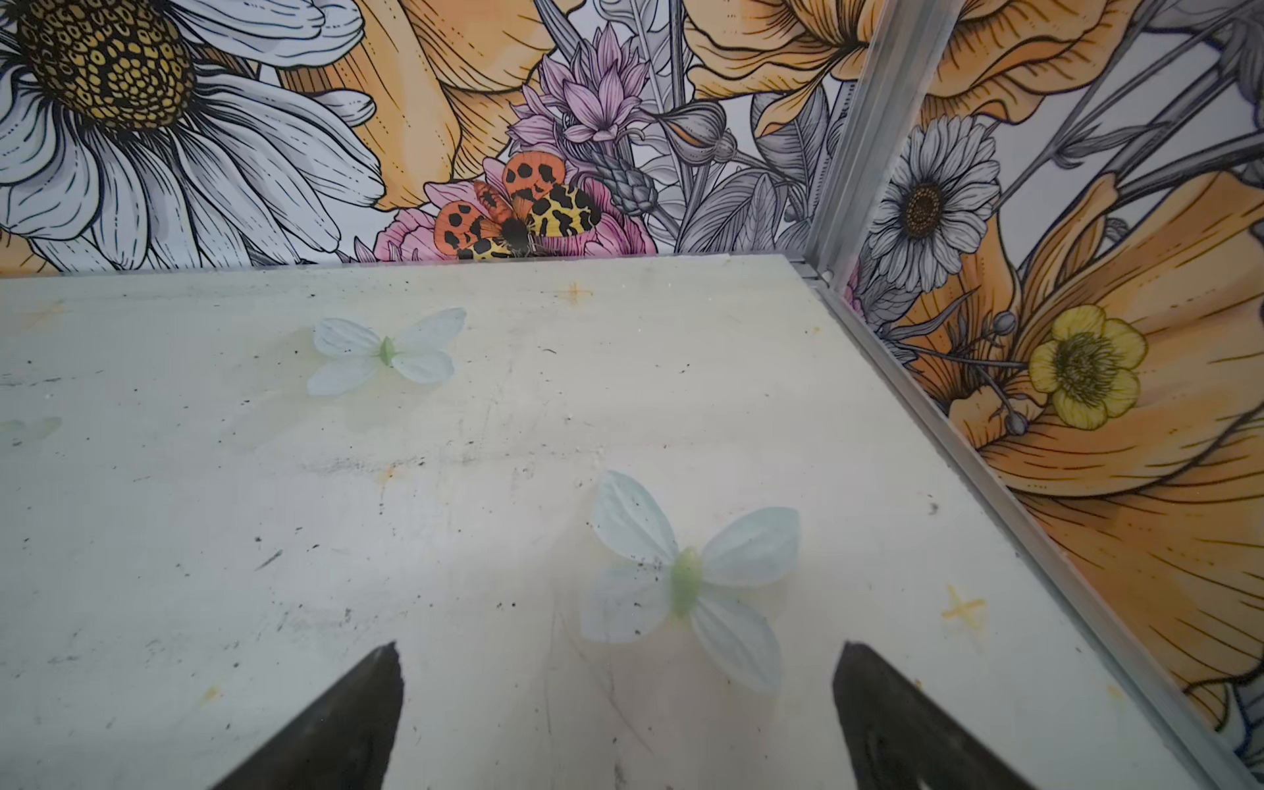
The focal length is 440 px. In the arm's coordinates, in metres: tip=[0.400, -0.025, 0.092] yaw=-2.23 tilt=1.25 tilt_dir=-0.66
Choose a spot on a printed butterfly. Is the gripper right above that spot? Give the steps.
Printed butterfly: pixel (684, 581)
Where the gripper would land: (609, 759)
Gap right in the image ~ 0.034 m
Gap up in the image ~ 0.063 m
Image right, in the arm's axes = (cos(yaw), sin(yaw)) = (cos(-2.23), sin(-2.23)) = (-0.612, -0.790)
Image up, in the arm's axes = (-sin(yaw), cos(yaw)) = (0.790, -0.612)
Move = gap right * image right + gap up * image up = 0.034 * (-0.612, -0.790) + 0.063 * (0.790, -0.612) = (0.029, -0.065) m
Goal = tip + move = (0.400, -0.025) + (0.029, -0.065) = (0.429, -0.090) m
Distance to move = sqrt(0.029**2 + (-0.065)**2) = 0.071 m
Lined up (within 0.02 m)? 0.071 >= 0.02, so no
